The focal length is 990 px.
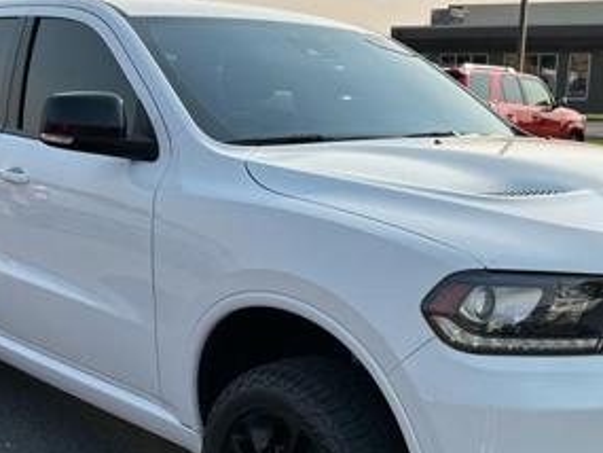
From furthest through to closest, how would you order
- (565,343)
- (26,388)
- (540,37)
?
(540,37), (26,388), (565,343)

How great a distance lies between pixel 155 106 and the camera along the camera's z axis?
3308 mm

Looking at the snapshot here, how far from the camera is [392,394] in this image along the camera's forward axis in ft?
7.80

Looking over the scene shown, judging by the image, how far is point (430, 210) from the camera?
8.32 feet

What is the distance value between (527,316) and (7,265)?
236 cm

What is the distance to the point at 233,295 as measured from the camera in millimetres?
2827

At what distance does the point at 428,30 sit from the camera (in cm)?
4908

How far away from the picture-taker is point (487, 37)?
45.9m

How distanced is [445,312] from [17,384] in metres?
3.44

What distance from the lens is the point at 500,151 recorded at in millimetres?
3322

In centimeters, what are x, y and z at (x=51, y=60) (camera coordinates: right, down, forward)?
(-96, -63, 397)

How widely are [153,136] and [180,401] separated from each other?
860 mm

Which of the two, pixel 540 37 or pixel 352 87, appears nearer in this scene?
pixel 352 87

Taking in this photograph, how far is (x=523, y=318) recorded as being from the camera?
229 centimetres

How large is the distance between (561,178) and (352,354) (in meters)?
0.86

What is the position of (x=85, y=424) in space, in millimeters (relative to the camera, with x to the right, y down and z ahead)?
(-1007, 924, 4584)

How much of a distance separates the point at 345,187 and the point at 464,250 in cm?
51

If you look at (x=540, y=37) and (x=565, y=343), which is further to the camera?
(x=540, y=37)

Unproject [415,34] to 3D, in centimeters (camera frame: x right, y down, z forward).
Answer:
(563, -930, 4941)

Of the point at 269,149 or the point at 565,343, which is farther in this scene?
the point at 269,149

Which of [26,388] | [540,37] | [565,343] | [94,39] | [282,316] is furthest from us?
[540,37]

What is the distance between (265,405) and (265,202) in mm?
569

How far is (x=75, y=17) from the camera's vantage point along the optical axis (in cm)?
387
